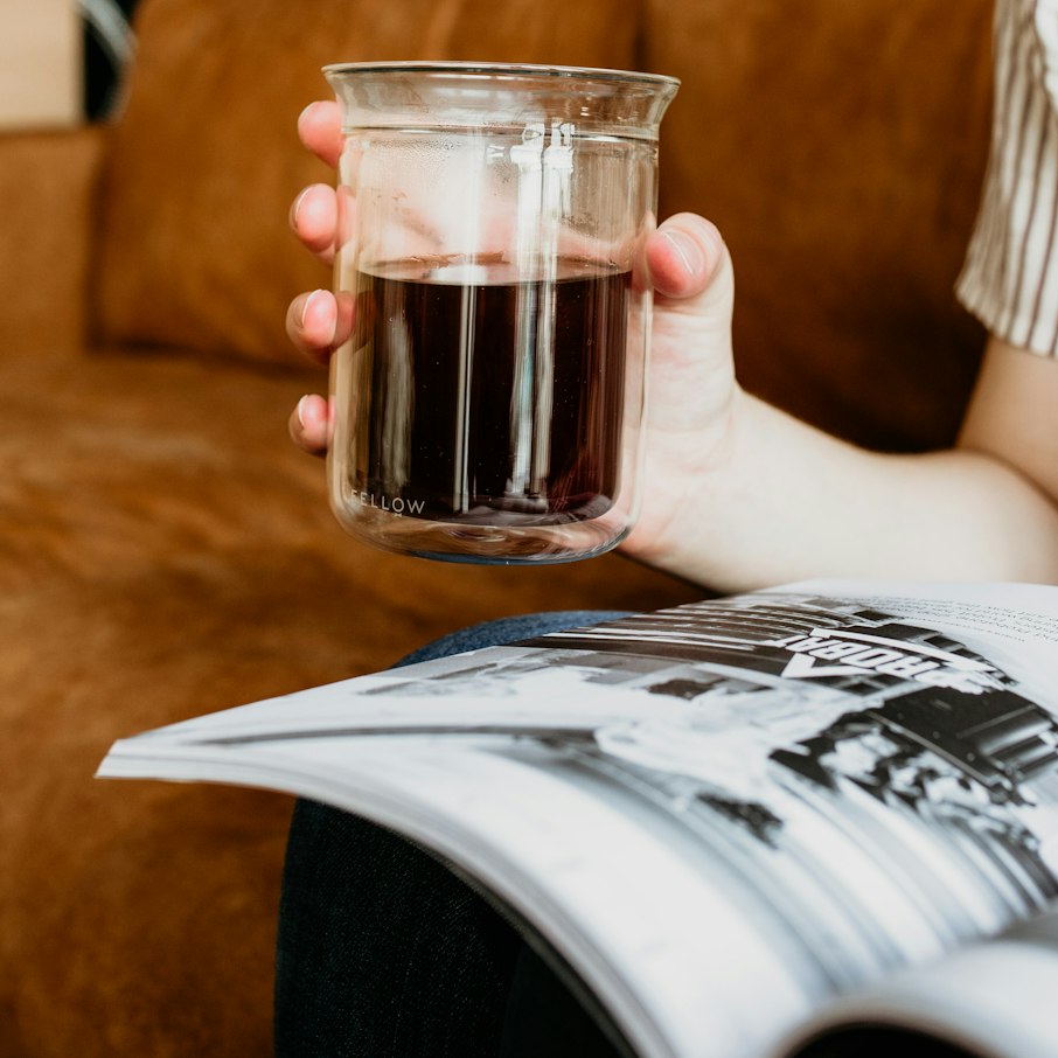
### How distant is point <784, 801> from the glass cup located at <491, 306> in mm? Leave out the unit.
154

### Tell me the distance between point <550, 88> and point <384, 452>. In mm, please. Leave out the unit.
99

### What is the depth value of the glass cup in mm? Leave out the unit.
568

